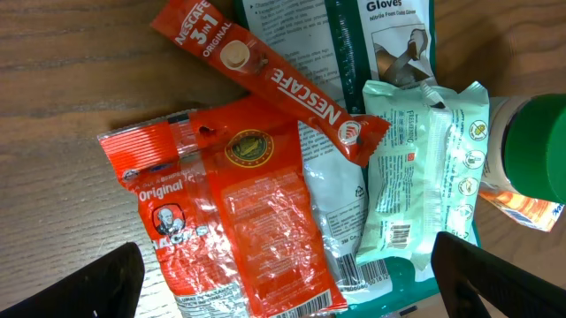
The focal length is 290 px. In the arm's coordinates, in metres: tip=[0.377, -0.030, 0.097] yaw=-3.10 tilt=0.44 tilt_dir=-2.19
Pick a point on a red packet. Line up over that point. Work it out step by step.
Red packet: pixel (189, 21)
Where the gripper would land: (244, 208)
Offset right in the picture ≈ -0.029 m
Offset up in the picture ≈ 0.107 m
Picture right, in the arm's axes = (cos(yaw), sin(yaw)) = (cos(-3.10), sin(-3.10)) = (-0.999, -0.042)
Picture up, in the arm's axes = (-sin(yaw), cos(yaw)) = (0.042, -0.999)
Move = offset right × picture right + offset up × picture up = -0.029 × (-0.999, -0.042) + 0.107 × (0.042, -0.999) = (0.033, -0.106) m
New position = tip + move = (0.377, -0.030) + (0.033, -0.106) = (0.410, -0.136) m
Distance to move = √(0.033² + (-0.106)²) = 0.111 m
Lined up already (within 0.02 m)? 0.111 ≥ 0.02, so no
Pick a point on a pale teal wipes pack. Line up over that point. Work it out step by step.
Pale teal wipes pack: pixel (427, 159)
Where the gripper would land: (244, 208)
Offset right in the picture ≈ 0.116 m
Offset up in the picture ≈ 0.026 m
Picture right, in the arm's axes = (cos(yaw), sin(yaw)) = (cos(-3.10), sin(-3.10)) = (-0.999, -0.042)
Picture up, in the arm's axes = (-sin(yaw), cos(yaw)) = (0.042, -0.999)
Move = offset right × picture right + offset up × picture up = 0.116 × (-0.999, -0.042) + 0.026 × (0.042, -0.999) = (-0.115, -0.031) m
New position = tip + move = (0.377, -0.030) + (-0.115, -0.031) = (0.262, -0.061) m
Distance to move = √((-0.115)² + (-0.031)²) = 0.119 m
Lined up already (within 0.02 m)? 0.119 ≥ 0.02, so no
